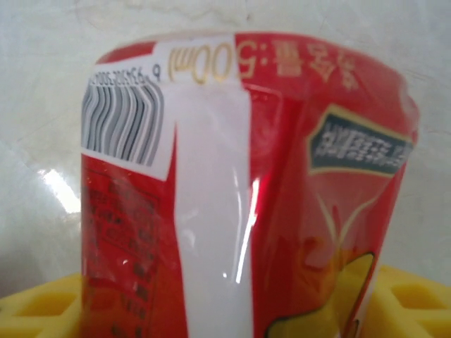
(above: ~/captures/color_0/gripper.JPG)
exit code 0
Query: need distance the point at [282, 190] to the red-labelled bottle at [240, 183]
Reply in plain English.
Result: Looks like 0.7cm.
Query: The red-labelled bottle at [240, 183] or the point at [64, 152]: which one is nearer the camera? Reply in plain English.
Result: Should be the red-labelled bottle at [240, 183].
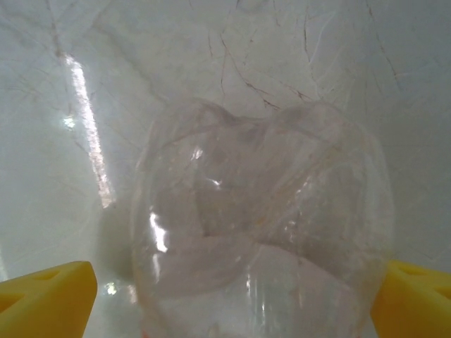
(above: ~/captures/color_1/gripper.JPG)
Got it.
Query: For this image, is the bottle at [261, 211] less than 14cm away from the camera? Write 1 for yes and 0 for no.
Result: 1
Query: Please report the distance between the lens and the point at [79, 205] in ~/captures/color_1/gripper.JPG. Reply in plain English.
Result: Looks like 10.7cm.
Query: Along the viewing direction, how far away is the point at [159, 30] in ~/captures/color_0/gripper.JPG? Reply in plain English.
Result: Approximately 10.8cm.
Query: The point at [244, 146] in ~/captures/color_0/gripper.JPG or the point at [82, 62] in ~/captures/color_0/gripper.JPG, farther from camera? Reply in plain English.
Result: The point at [82, 62] in ~/captures/color_0/gripper.JPG.
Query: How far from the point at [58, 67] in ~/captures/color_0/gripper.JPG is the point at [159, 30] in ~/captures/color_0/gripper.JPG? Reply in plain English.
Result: ~4.5cm
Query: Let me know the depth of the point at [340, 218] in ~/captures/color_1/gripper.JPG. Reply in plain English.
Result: It's roughly 9.6cm from the lens.
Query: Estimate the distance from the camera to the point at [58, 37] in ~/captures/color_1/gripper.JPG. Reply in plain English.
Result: About 10.0cm from the camera.
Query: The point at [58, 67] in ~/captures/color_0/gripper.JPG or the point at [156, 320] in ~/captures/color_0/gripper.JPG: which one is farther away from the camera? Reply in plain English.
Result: Looks like the point at [58, 67] in ~/captures/color_0/gripper.JPG.
